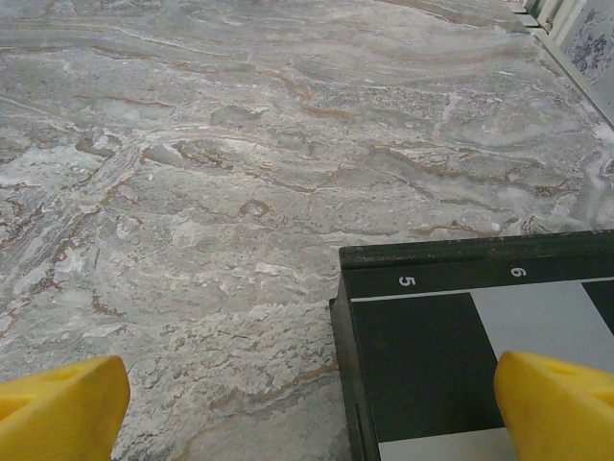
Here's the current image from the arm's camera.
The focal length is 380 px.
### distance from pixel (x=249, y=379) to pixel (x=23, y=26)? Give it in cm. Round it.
Roughly 33 centimetres in a straight line.

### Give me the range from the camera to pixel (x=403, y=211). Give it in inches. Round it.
8 inches.

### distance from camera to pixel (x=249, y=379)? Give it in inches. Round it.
About 6 inches.

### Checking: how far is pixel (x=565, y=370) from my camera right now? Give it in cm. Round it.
Roughly 8 centimetres.

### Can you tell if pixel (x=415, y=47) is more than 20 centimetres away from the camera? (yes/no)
yes

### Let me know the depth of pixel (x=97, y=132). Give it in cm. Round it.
About 22 centimetres from the camera.

